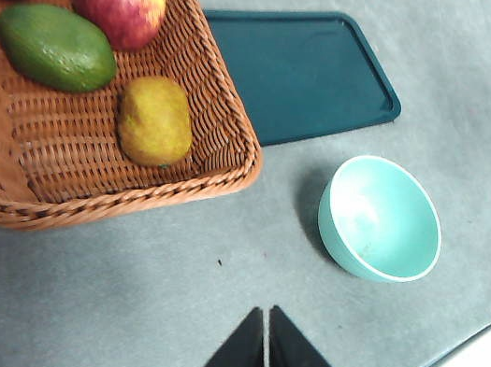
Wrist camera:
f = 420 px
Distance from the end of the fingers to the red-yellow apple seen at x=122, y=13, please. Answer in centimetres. around 30.0 cm
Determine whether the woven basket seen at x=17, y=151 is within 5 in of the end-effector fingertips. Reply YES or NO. NO
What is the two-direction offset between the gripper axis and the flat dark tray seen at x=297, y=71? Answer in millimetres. right by 33 mm; up by 57 mm
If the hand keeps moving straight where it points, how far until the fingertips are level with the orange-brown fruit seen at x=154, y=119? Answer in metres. around 0.213 m
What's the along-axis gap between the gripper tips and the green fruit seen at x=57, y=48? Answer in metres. around 0.218 m
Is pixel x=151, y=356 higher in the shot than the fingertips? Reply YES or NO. NO
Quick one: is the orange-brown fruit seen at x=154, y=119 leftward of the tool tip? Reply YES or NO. YES
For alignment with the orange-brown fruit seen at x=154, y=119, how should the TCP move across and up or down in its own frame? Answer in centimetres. left by 8.4 cm; up by 2.9 cm
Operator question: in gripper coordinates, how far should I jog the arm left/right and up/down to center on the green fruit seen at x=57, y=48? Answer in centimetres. left by 14.8 cm; up by 7.8 cm
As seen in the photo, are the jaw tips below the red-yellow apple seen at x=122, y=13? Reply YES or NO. YES
